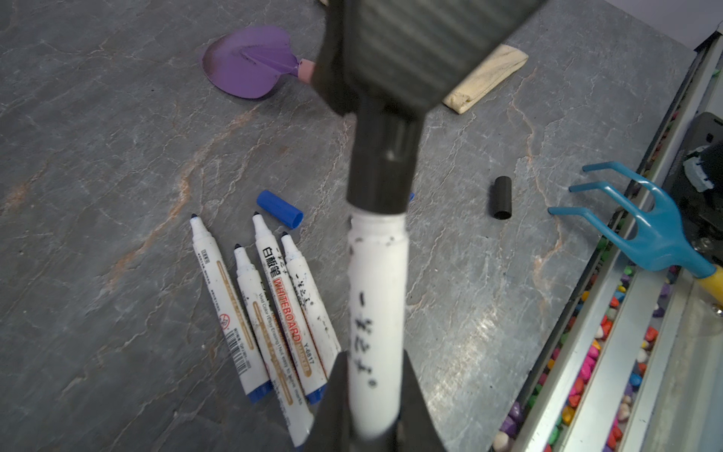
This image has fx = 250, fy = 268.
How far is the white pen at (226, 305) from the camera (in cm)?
15.8
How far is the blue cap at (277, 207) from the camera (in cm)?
18.5
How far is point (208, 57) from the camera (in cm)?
24.5
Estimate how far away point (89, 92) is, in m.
0.226
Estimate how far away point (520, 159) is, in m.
0.244
